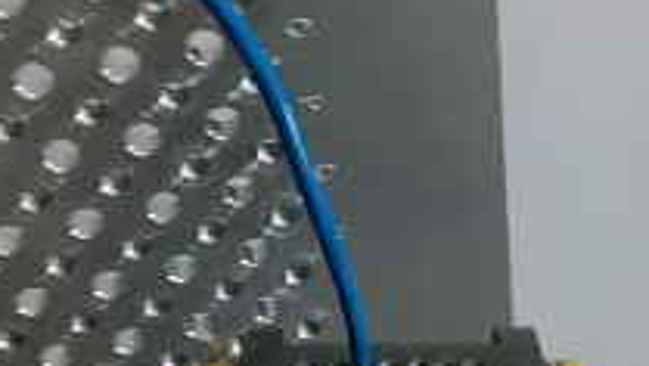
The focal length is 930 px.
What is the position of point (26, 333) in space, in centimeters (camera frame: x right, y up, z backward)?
(-8.1, -4.1, -25.8)

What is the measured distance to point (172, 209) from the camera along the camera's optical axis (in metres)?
0.247

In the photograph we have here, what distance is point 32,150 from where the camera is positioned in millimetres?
234

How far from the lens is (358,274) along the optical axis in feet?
0.869

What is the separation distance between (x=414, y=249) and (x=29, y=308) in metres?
0.107

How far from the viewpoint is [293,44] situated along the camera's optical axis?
23.0 centimetres

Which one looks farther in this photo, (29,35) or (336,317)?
(336,317)

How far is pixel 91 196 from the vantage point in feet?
0.794

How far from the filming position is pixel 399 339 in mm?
279

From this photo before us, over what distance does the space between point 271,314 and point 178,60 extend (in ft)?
0.266

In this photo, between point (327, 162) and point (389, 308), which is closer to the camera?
point (327, 162)

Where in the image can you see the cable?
(271, 100)

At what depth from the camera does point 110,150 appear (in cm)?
23.7

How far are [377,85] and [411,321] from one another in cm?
7.7

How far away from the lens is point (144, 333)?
10.40 inches

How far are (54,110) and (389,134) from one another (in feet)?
0.272

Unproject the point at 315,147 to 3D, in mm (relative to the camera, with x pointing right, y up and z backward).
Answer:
(-2, 9, -244)

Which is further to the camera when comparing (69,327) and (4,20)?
(69,327)
